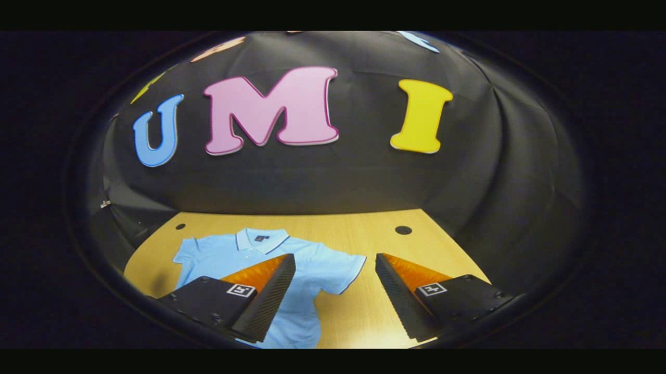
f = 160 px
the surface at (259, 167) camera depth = 17.2in
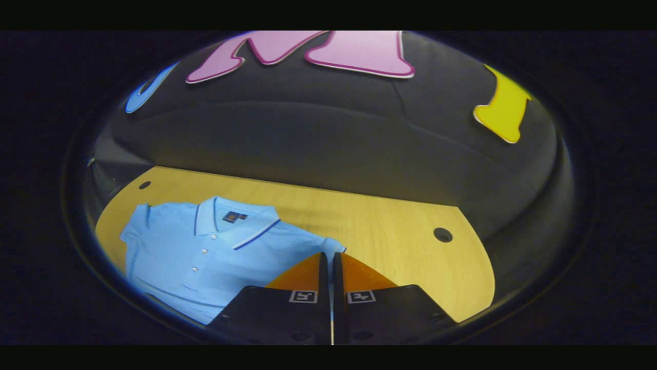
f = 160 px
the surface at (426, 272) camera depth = 8.4in
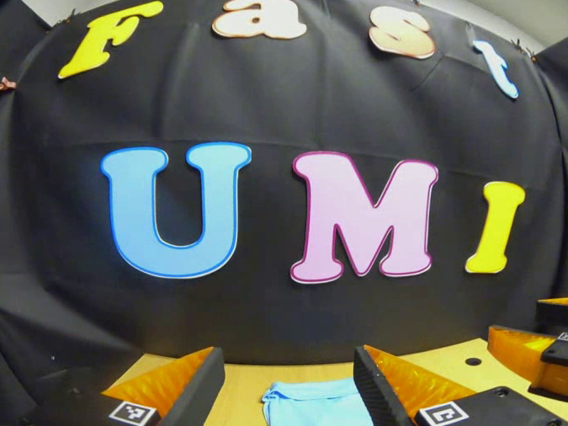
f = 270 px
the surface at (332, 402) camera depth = 17.8in
